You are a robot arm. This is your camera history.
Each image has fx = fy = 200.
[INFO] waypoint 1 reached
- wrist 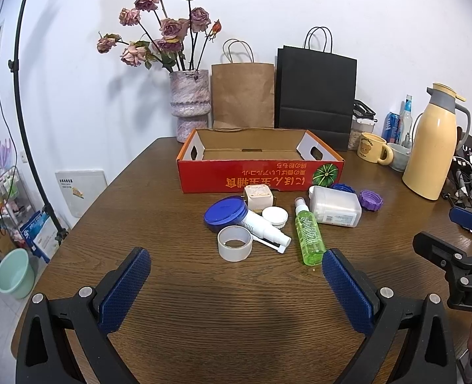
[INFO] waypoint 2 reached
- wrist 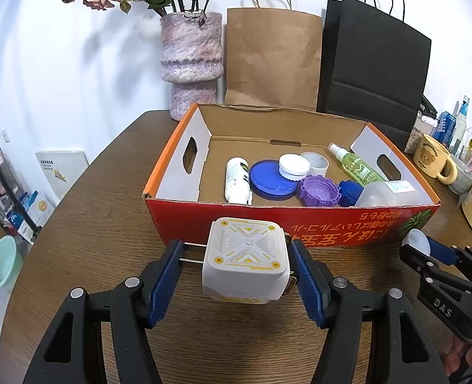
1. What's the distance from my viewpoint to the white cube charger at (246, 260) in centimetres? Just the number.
9.3
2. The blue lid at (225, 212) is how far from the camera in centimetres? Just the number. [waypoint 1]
28.5
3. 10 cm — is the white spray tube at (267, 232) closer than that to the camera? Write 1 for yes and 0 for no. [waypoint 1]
0
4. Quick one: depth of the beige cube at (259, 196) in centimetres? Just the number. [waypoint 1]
32.4
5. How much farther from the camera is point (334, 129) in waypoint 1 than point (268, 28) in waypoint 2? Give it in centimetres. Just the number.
27.6
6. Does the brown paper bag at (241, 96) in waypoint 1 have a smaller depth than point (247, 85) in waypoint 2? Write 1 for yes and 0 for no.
0
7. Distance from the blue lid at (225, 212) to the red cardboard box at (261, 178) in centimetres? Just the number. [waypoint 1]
11.7
